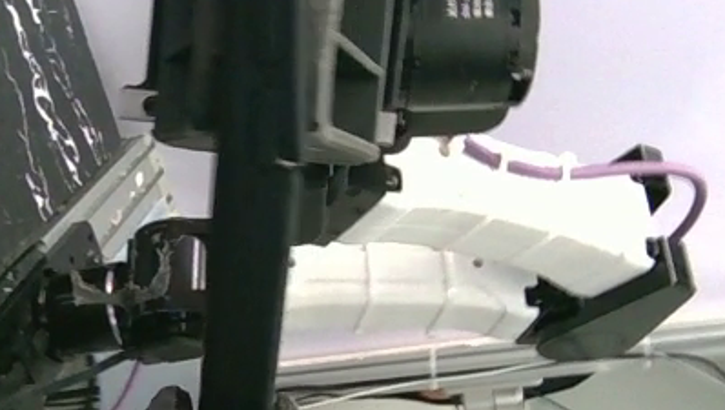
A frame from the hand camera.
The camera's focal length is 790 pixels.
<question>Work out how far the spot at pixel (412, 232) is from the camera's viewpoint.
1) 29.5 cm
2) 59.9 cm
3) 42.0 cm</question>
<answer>3) 42.0 cm</answer>
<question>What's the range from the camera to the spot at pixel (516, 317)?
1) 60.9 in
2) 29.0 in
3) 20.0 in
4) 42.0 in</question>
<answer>3) 20.0 in</answer>
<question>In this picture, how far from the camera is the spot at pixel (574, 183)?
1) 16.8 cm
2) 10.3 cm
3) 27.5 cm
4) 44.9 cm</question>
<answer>4) 44.9 cm</answer>
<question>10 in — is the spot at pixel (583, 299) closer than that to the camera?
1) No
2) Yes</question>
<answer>1) No</answer>
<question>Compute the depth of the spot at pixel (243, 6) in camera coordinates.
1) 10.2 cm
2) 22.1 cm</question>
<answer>1) 10.2 cm</answer>
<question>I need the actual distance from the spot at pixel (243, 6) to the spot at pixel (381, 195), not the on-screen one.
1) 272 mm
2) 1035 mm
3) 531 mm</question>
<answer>1) 272 mm</answer>
